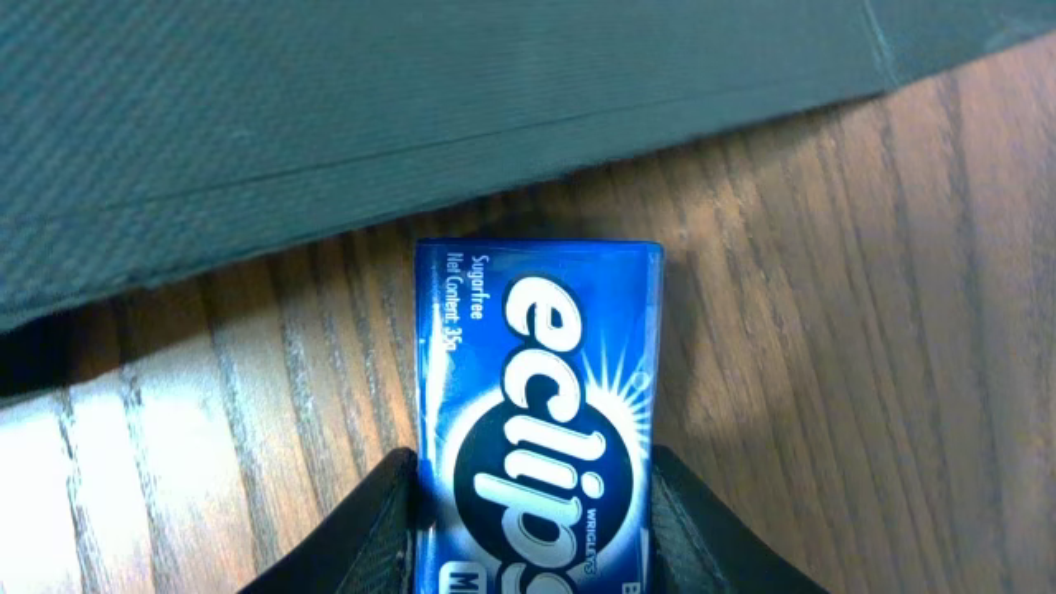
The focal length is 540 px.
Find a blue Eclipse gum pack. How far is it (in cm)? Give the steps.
Position in the image: (537, 307)
Endpoints: (420, 416), (651, 417)
Size in pixels = √((651 − 420)² + (417 − 416)²) = 231 px
Physical size ≈ 3.4 cm
Distance = focal length × physical size / size in pixels = 540 × 3.4 / 231 = 7.9 cm
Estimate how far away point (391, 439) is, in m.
0.101
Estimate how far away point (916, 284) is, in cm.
11.3
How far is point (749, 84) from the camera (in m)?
0.087
